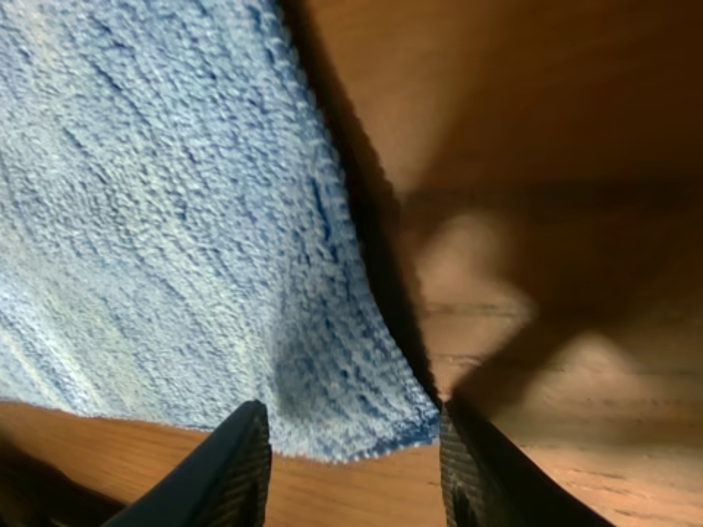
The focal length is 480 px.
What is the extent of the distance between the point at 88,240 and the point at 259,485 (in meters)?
0.08

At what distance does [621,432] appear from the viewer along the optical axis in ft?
0.25

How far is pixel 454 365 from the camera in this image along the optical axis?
0.09m

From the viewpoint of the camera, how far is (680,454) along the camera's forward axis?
0.242ft

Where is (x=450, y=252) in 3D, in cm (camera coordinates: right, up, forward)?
(1.6, 0.2, 7.5)

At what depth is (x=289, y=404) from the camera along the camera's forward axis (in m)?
0.11

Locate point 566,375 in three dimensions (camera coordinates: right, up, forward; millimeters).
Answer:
(35, -18, 77)

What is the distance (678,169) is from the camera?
0.179 feet

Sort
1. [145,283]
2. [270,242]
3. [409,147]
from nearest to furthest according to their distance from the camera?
1. [409,147]
2. [270,242]
3. [145,283]

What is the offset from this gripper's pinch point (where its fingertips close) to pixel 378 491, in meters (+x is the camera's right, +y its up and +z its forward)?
(0.007, -0.025, 0.028)

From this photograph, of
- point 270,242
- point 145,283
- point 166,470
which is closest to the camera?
point 270,242

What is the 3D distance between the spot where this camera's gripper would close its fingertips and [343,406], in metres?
0.008

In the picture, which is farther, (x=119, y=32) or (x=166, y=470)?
(x=166, y=470)

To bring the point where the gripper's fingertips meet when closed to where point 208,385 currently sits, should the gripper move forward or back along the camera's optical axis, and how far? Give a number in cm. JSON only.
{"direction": "forward", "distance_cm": 3.8}

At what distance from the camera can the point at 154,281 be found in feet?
0.39

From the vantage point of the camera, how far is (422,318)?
0.09 metres

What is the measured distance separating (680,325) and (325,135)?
0.06 metres

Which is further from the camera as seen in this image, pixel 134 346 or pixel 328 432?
pixel 134 346

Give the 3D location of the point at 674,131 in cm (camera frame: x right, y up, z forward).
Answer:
(3.6, 1.5, 5.3)

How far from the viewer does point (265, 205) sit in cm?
8.7

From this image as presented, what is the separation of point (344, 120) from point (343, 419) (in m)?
0.06

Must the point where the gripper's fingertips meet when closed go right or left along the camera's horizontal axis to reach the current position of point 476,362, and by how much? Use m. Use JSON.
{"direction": "right", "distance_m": 0.022}

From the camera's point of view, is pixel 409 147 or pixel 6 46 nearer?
pixel 409 147

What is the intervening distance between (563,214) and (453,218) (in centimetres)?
1.6

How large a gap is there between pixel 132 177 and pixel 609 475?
109 mm

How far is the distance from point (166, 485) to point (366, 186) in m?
0.05

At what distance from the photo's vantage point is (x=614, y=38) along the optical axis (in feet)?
0.17
